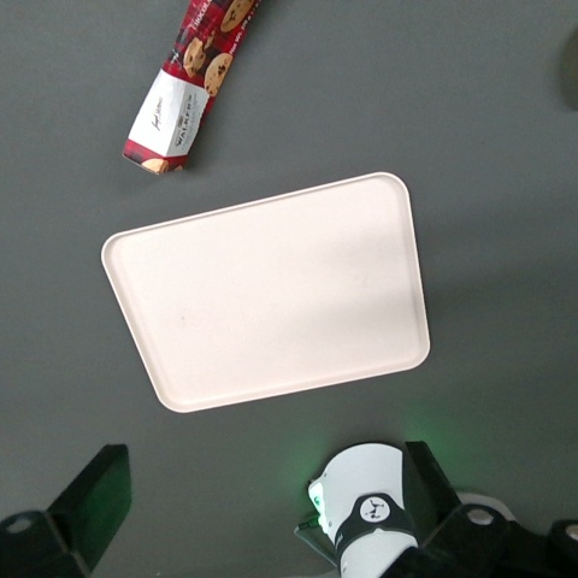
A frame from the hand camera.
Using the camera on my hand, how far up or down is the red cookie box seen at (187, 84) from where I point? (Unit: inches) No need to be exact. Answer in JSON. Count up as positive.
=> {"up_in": 8}
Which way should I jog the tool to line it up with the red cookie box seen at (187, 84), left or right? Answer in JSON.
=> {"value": "left"}
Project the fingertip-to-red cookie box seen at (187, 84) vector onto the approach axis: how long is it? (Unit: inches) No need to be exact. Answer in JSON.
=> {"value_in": 13}
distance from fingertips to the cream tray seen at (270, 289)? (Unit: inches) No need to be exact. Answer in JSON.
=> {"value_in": 17}
